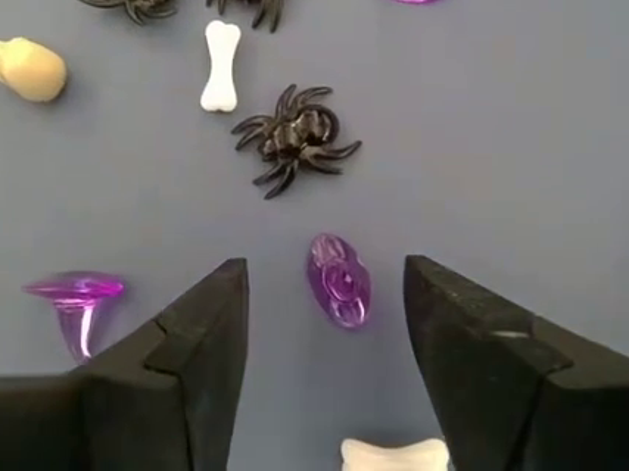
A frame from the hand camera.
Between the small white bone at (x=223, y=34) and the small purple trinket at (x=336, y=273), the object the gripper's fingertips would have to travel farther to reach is the small white bone.
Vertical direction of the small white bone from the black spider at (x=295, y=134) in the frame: up
